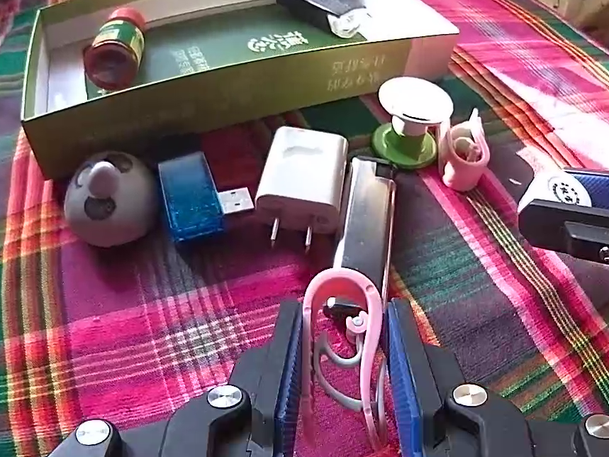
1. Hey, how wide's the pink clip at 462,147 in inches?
1.0
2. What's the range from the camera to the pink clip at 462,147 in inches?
8.1
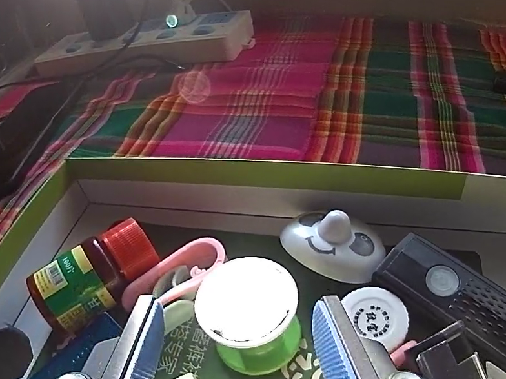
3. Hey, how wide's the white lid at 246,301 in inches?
1.3
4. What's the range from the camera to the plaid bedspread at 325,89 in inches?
10.8
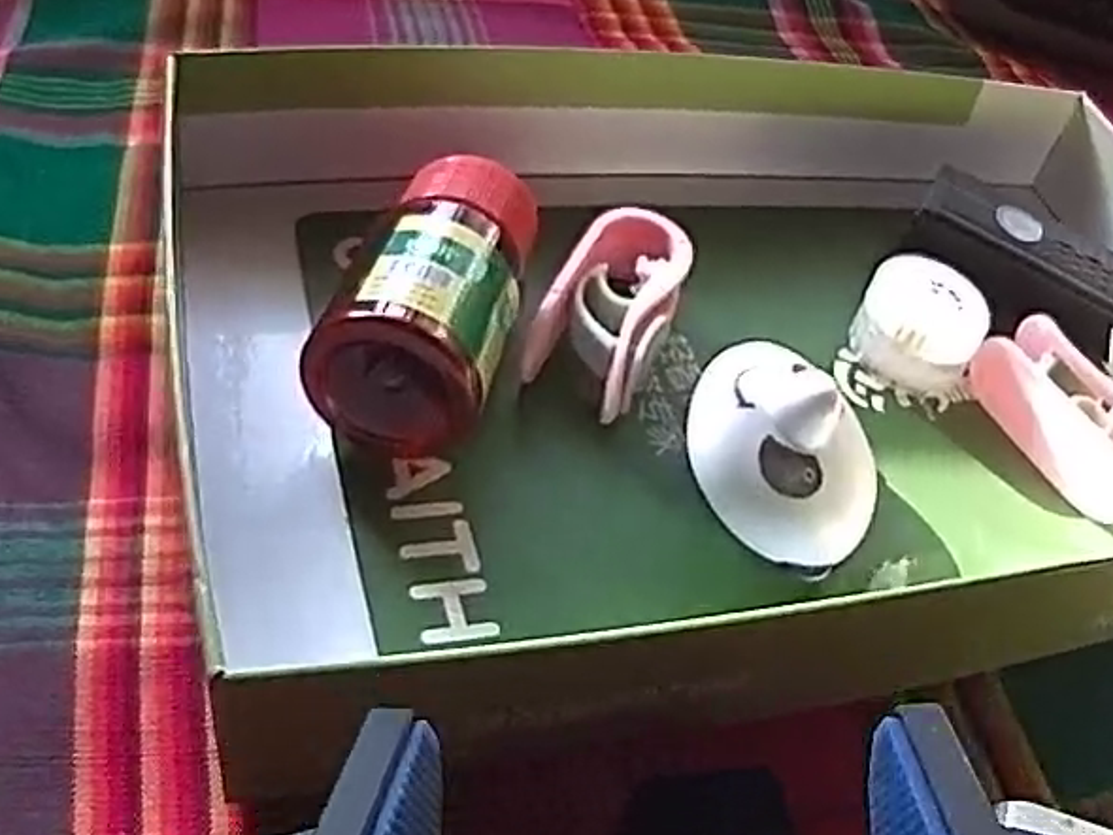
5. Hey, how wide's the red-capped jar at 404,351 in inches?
1.1
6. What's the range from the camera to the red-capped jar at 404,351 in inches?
7.2
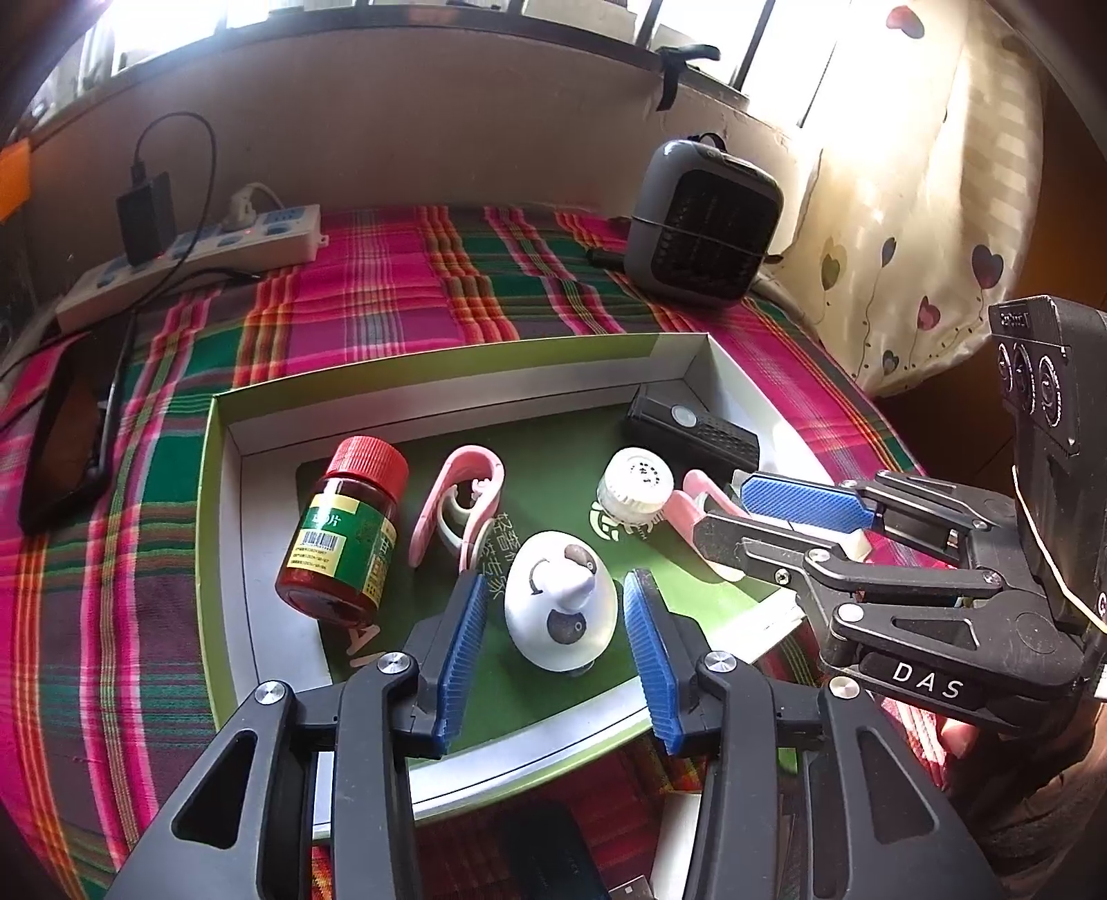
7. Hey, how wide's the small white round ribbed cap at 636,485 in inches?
1.0
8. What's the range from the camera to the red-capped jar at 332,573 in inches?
3.9
